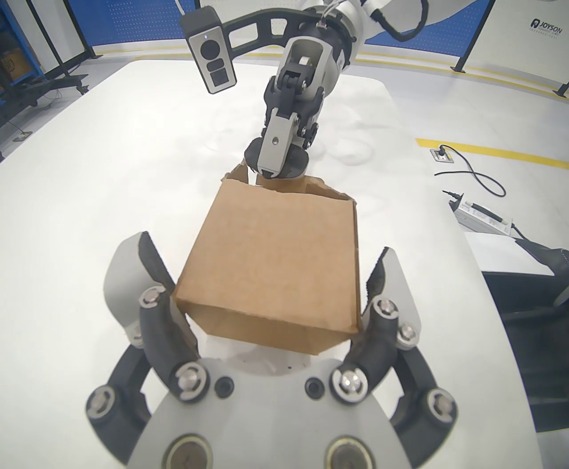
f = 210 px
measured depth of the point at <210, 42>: 0.2 m
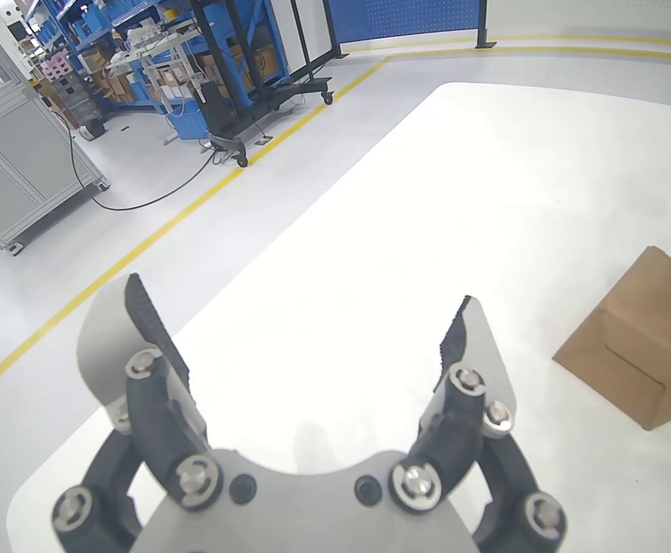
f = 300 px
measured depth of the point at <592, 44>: 2.1 m
